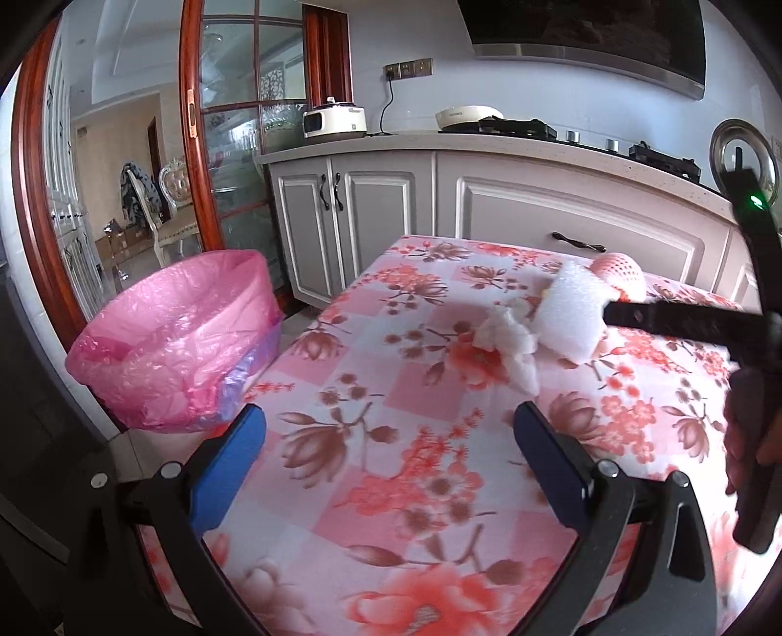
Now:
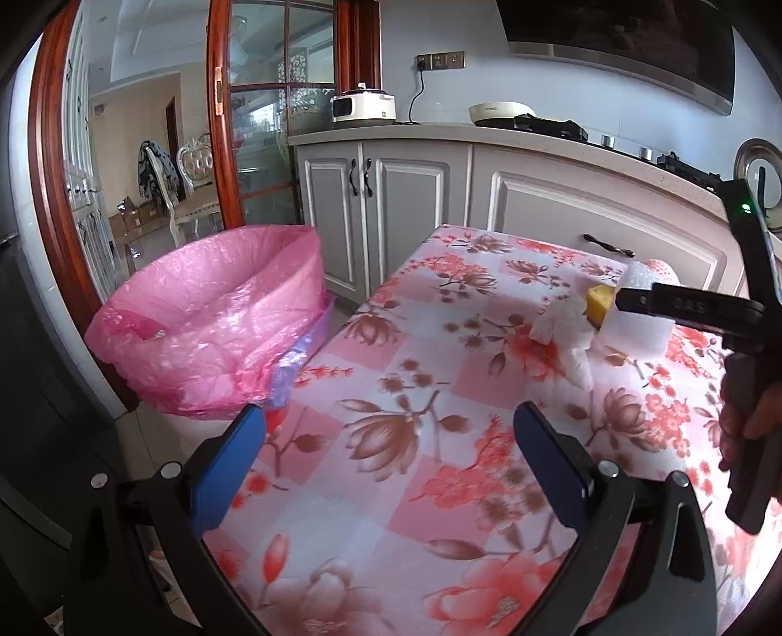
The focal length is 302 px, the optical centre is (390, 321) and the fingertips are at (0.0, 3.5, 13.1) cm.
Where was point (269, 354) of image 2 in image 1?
[216, 373]
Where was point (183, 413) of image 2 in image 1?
[147, 427]
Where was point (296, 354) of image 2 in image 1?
[239, 372]
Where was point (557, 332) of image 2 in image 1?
[498, 339]
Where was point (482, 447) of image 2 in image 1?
[408, 457]
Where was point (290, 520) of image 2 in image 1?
[231, 521]
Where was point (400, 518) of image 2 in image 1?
[324, 523]
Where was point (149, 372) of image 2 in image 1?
[116, 392]
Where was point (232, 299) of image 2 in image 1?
[175, 326]
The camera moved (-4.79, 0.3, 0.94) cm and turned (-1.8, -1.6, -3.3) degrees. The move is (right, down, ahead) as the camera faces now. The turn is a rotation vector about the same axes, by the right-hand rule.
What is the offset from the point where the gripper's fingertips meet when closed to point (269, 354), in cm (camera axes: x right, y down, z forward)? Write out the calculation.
In image 1: (216, 373)
Lens distortion: too large to triangulate
Depth by eye ~ 19.9 cm
Right of the camera ~ -8.5 cm
Down from the camera ~ 2.3 cm
Offset = (right, down, depth) - fingertips = (-8.5, 2.3, 19.9) - (0.0, 3.5, 13.1) = (-8.5, -1.2, 6.8) cm
Between the fingers? no
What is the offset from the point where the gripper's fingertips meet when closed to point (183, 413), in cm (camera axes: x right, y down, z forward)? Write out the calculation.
In image 1: (147, 427)
Lens distortion: too large to triangulate
Depth by eye ~ 17.8 cm
Right of the camera ~ -15.5 cm
Down from the camera ~ 6.8 cm
Offset = (right, down, depth) - fingertips = (-15.5, 6.8, 17.8) - (0.0, 3.5, 13.1) = (-15.5, 3.3, 4.7) cm
Between the fingers? no
